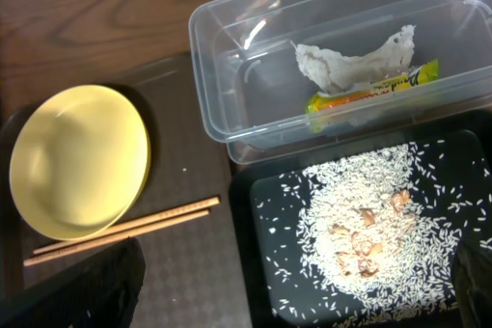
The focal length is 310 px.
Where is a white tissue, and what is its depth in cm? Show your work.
Location: (333, 70)
Opposite edges: (301, 71), (412, 51)
Span in the image = sqrt((412 - 301)^2 + (71 - 51)^2) = 113 px
Physical span ≈ 11.7 cm
Depth = focal length * physical span / span in the image = 310 * 11.7 / 113 = 32.1 cm
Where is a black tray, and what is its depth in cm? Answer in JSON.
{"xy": [477, 129], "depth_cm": 31.8}
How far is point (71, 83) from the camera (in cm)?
41.4
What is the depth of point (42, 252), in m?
0.372
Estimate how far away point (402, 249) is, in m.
0.314
